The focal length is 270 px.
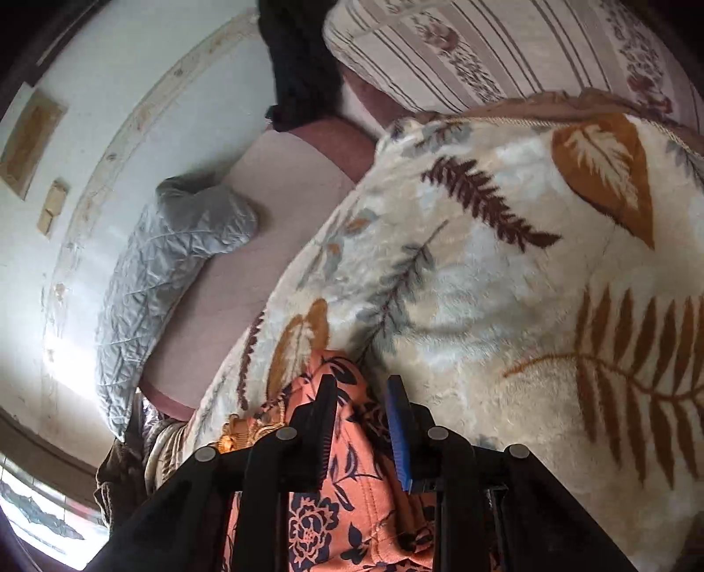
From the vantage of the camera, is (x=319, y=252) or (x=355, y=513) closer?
(x=355, y=513)

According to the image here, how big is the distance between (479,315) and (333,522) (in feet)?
0.595

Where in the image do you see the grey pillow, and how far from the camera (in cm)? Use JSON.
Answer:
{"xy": [176, 255], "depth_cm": 37.7}

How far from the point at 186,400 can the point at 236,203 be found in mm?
457

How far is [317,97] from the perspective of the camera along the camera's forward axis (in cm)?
41.1

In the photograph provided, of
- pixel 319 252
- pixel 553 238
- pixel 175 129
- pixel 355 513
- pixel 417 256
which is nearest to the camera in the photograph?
pixel 355 513

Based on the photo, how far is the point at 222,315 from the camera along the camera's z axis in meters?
0.488

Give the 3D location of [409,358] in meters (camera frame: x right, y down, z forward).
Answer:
(0.041, 0.038, 0.205)

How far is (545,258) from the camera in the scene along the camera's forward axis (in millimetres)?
162

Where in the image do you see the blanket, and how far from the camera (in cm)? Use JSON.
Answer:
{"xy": [506, 286], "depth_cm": 17.5}

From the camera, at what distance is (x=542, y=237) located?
0.561ft

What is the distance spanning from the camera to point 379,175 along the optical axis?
16.22 inches

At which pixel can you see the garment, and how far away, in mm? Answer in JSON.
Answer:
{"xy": [348, 484], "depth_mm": 158}

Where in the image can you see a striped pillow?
(484, 53)

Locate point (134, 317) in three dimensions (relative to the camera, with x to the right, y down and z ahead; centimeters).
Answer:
(-40.6, 1.3, 37.1)

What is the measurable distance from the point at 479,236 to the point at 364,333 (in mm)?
140

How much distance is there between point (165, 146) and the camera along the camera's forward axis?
19.83 inches

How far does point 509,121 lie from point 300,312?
0.398 m

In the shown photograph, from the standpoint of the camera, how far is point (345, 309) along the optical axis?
0.287 meters

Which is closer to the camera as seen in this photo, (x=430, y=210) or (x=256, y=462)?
(x=256, y=462)

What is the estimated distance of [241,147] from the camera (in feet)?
2.008
